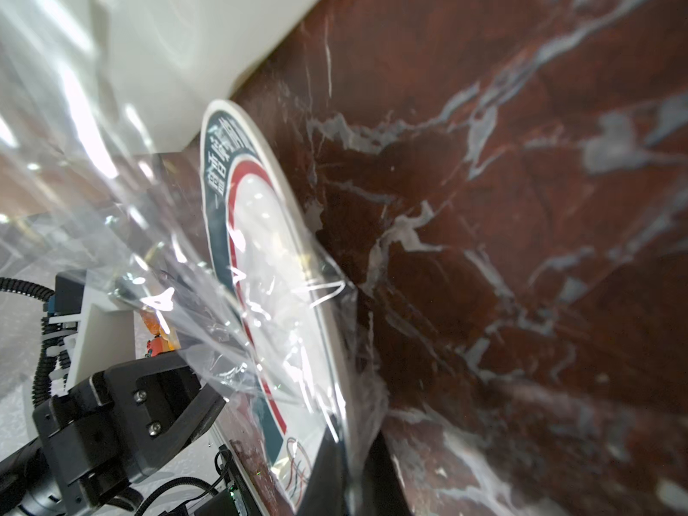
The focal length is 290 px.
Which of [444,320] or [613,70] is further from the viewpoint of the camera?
[444,320]

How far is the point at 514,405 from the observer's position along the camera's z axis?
71mm

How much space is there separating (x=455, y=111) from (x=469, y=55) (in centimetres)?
1.0

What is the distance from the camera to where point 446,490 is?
0.097 metres

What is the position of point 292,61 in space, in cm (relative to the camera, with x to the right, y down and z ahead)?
(-1.9, -6.7, 10.7)

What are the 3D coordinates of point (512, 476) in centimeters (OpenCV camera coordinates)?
(4.5, 5.4, 7.6)

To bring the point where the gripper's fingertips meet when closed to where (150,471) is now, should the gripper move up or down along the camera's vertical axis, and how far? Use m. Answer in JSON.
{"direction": "down", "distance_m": 0.072}

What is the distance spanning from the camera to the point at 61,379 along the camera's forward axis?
21.1cm

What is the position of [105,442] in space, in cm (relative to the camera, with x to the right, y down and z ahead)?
(-13.9, 10.0, 17.2)

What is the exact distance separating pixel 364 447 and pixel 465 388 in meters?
0.033

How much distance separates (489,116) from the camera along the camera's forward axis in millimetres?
61

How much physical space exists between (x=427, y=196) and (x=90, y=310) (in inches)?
9.30

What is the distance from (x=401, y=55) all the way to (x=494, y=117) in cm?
3.0

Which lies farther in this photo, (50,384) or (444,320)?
(50,384)

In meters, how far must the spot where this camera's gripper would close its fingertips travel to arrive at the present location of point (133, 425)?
0.167

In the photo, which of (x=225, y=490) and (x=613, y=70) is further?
(x=225, y=490)

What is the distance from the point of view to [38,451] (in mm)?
183

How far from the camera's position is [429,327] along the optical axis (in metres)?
0.087

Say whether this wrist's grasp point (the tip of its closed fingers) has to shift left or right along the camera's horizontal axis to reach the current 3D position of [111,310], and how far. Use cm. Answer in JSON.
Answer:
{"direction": "left", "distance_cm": 17.0}

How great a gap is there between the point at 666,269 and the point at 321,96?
0.097 meters

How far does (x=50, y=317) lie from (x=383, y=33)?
267mm

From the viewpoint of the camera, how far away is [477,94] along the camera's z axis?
6.2 cm

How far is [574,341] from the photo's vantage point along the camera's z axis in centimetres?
5.8

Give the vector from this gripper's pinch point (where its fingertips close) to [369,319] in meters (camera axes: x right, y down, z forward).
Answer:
(0.007, -0.030, 0.013)

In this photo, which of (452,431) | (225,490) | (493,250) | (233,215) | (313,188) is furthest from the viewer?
(225,490)

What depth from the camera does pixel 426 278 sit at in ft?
0.273

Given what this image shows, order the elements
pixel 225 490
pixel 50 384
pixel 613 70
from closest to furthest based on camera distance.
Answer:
1. pixel 613 70
2. pixel 50 384
3. pixel 225 490
